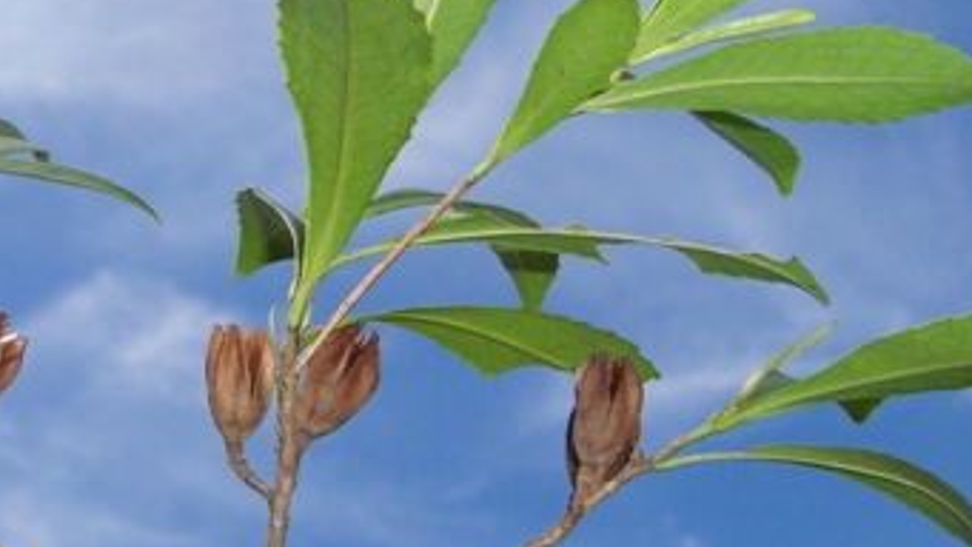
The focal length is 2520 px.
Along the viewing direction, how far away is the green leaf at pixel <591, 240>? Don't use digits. Thirty-three centimetres
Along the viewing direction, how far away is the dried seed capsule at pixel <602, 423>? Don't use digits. Thirty-one centimetres
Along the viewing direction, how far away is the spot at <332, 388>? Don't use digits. Thirty-one centimetres
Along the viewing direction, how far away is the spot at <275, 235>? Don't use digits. Thirty-four centimetres
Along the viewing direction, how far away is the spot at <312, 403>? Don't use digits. Thirty-one centimetres
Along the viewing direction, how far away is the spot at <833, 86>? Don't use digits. Thirty-one centimetres
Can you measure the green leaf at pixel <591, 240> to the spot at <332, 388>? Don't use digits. Four centimetres
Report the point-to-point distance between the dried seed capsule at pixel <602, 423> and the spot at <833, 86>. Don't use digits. Five centimetres
